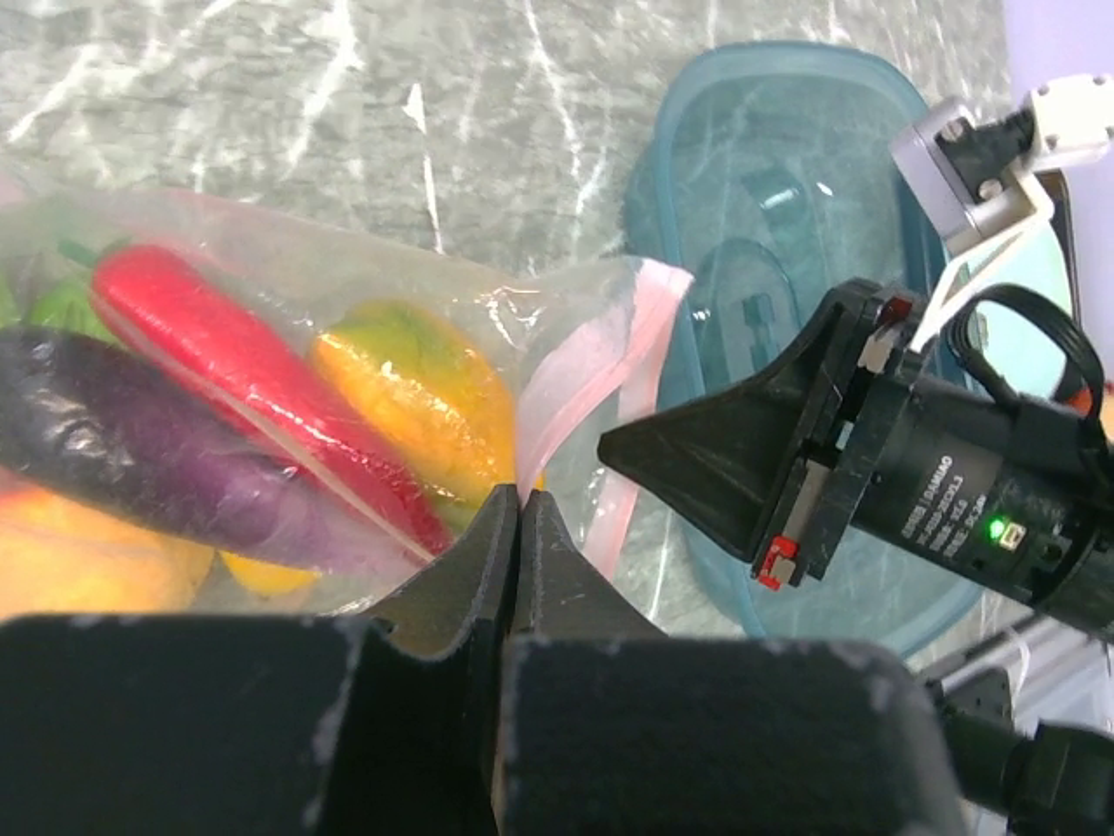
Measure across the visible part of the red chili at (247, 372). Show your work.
True size ≈ 13.5 cm
Opposite edges: (103, 261), (443, 524)
Size in pixels = √((443 − 103)² + (524 − 261)²) = 430 px
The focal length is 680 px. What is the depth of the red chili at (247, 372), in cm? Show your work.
Distance from the camera = focal length × true size ÷ size in pixels = 680 × 13.5 ÷ 430 = 21.3 cm
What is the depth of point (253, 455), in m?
0.215
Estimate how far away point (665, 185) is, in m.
0.431
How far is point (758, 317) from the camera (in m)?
0.468
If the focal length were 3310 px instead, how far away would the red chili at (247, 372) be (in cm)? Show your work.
Distance from the camera = focal length × true size ÷ size in pixels = 3310 × 13.5 ÷ 430 = 103.9 cm
